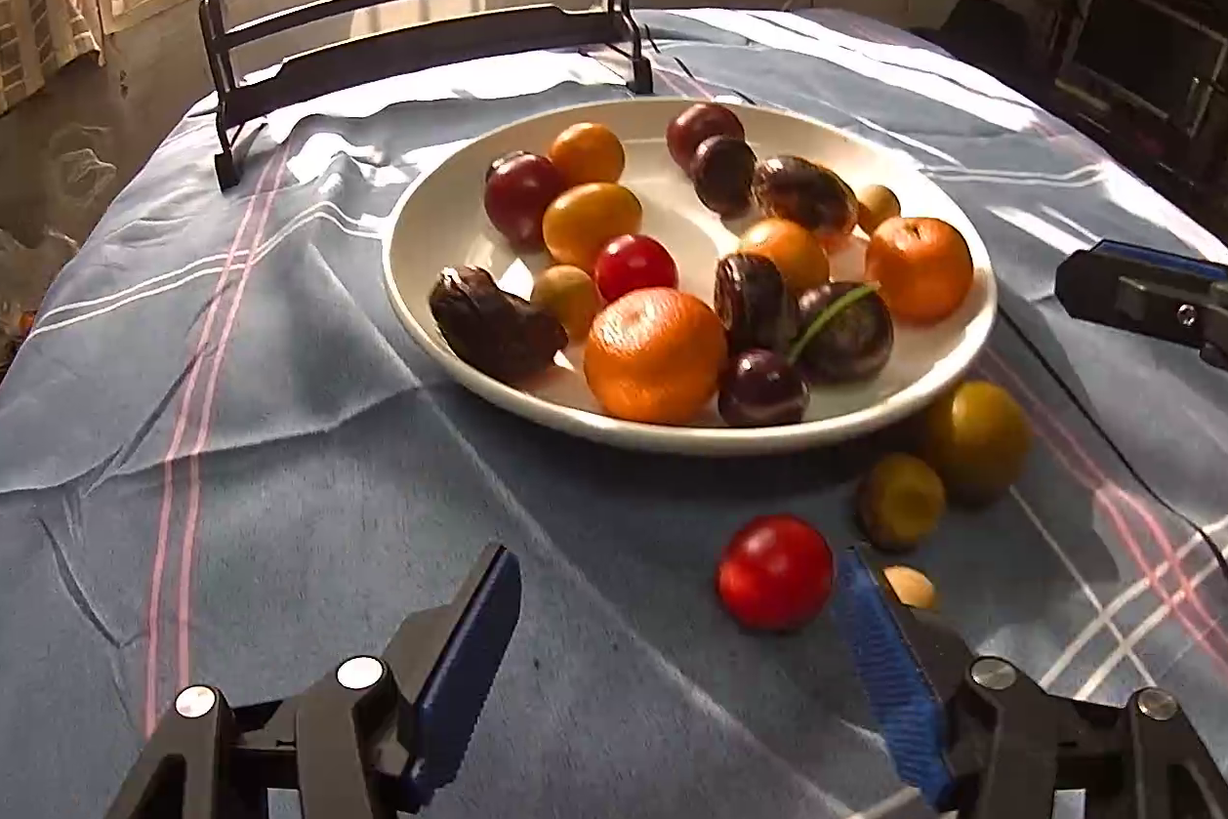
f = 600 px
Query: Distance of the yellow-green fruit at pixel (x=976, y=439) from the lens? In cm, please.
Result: 16.6 centimetres
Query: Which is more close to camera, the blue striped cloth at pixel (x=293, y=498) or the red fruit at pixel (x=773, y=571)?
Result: the red fruit
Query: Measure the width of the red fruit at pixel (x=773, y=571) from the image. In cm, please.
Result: 3.0 centimetres
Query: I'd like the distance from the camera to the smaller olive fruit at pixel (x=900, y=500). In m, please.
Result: 0.162 metres
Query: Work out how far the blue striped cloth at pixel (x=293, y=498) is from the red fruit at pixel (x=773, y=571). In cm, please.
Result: 15.4 centimetres
